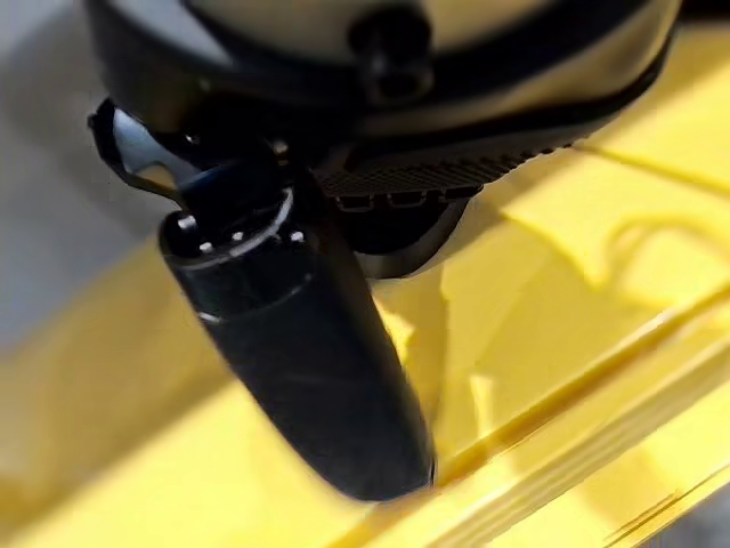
<question>Would you say the point at (492,327) is behind the point at (585,42), depth-wise, from the camera's view? Reply YES or NO.</question>
<answer>YES</answer>
<question>Tell me the distance between the camera and the point at (426,147). [inches] A rough figure will do.</question>
<answer>The point at (426,147) sits about 2 inches away.</answer>
<question>Please tell me the depth of the point at (537,510) as seen from the camera. [inches] A rough figure will do.</question>
<answer>Its depth is about 4 inches.</answer>
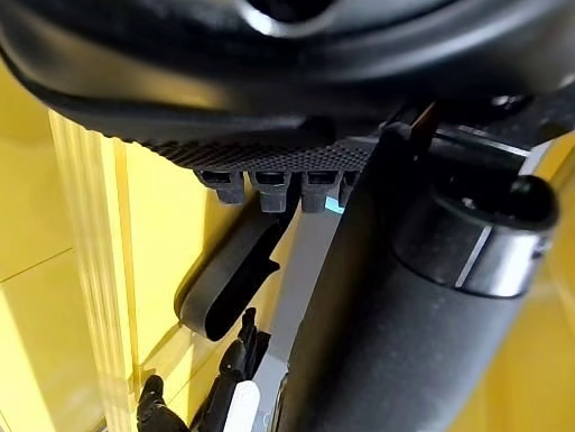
<question>Would you say the point at (354,394) is behind the point at (187,300), depth-wise, from the camera's view? Reply YES or NO.</question>
<answer>NO</answer>
<question>Tell me the distance between the camera and the point at (160,125). [inches] A rough figure will do.</question>
<answer>The point at (160,125) sits about 3 inches away.</answer>
<question>Please tell me the depth of the point at (25,414) as seen from the camera. [inches] A rough figure will do.</question>
<answer>Its depth is about 28 inches.</answer>
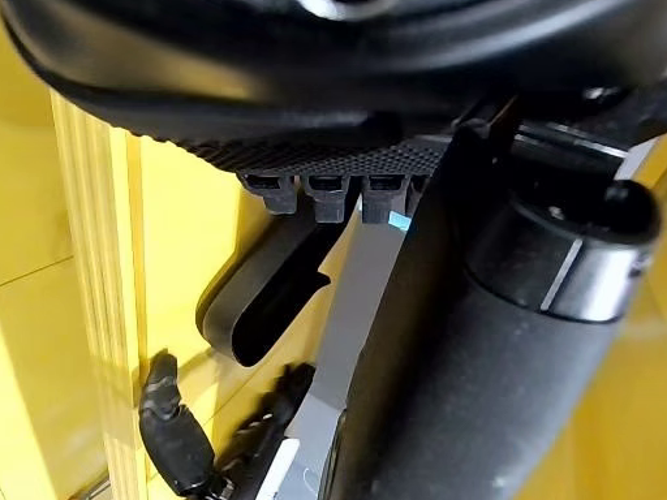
<question>Would you say the point at (421,315) is behind the point at (278,202), depth-wise, from the camera's view? Reply YES or NO.</question>
<answer>NO</answer>
<question>Tell me the distance between the camera and the point at (454,460). [inches] A rough figure will do.</question>
<answer>The point at (454,460) sits about 3 inches away.</answer>
<question>Please tell me the depth of the point at (379,317) as seen from the camera. [inches] A rough figure will do.</question>
<answer>Its depth is about 3 inches.</answer>
